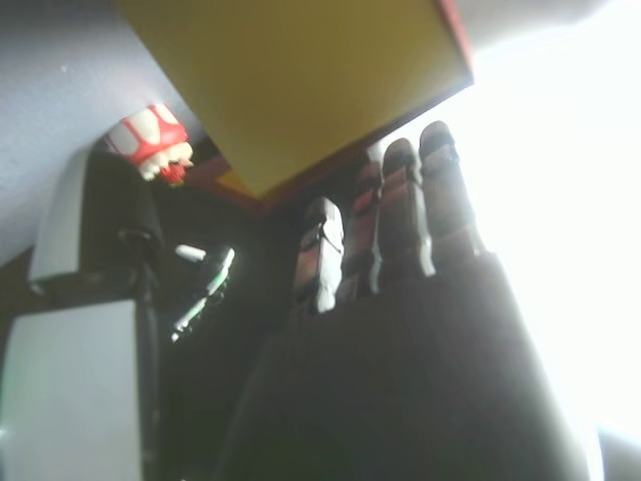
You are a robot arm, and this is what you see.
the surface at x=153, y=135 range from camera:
29.5 cm
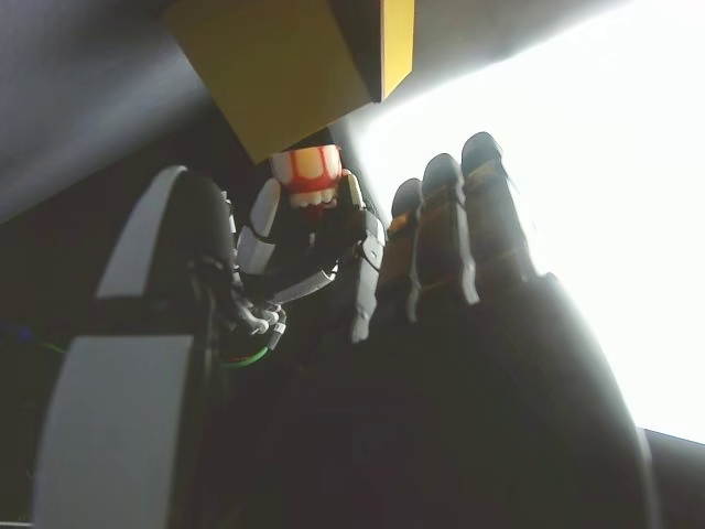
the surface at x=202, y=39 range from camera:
21.1 cm
